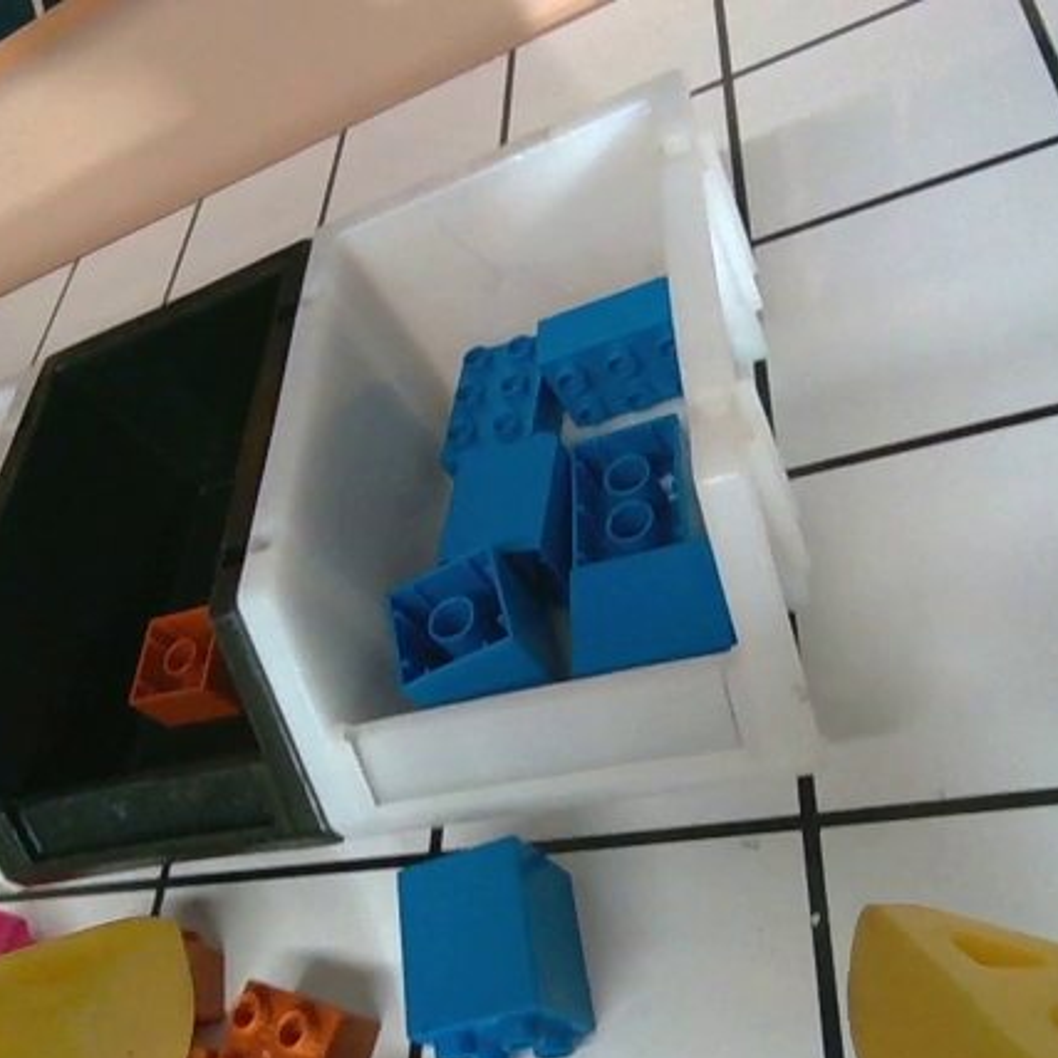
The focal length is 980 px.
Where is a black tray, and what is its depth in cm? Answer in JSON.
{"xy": [110, 806], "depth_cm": 27.4}
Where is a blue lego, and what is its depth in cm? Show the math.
Location: (494, 950)
Endpoints: (402, 971), (580, 943)
Apparent size = √((580 - 402)² + (971 - 943)²) = 180 px
Real size ≈ 4.2 cm
Distance from the camera = focal length × real size / apparent size = 980 × 4.2 / 180 = 22.9 cm
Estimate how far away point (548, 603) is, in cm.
27.2
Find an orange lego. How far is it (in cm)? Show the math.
Location: (177, 665)
Endpoints: (162, 615), (189, 723)
Apparent size = √((189 - 162)² + (723 - 615)²) = 111 px
Real size ≈ 3.8 cm
Distance from the camera = focal length × real size / apparent size = 980 × 3.8 / 111 = 33.5 cm
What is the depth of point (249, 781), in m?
0.254
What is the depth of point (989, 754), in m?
0.212
